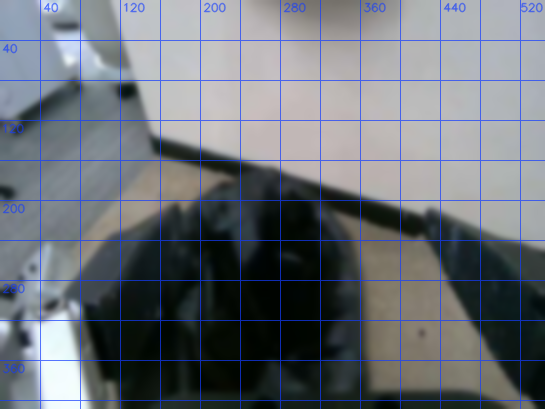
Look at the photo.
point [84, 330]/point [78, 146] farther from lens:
point [78, 146]
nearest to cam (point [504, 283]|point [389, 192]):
point [504, 283]
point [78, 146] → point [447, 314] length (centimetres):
119.4
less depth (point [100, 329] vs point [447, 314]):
point [100, 329]
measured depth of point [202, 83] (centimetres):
71.9
